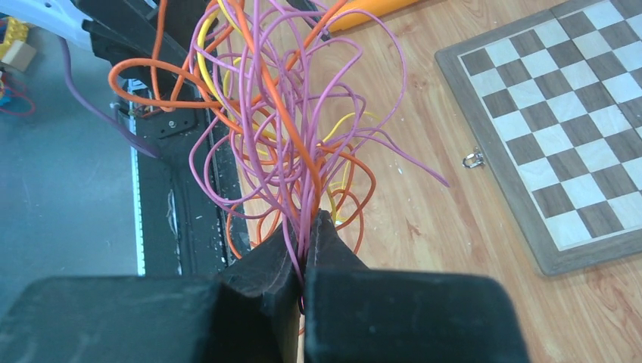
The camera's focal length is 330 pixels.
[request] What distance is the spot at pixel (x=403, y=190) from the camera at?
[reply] 39.9 cm.
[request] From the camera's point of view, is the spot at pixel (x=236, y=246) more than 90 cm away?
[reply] No.
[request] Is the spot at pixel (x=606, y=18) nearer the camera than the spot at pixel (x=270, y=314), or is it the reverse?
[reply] The spot at pixel (x=270, y=314).
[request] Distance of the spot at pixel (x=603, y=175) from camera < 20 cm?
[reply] No.
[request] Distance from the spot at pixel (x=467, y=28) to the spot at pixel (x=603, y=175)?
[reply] 24.6 cm.
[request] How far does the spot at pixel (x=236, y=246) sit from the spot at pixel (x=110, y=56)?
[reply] 28.9 cm.
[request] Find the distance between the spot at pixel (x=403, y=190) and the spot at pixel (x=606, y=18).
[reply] 30.7 cm.
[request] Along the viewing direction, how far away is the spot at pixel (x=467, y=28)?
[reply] 43.9 cm.
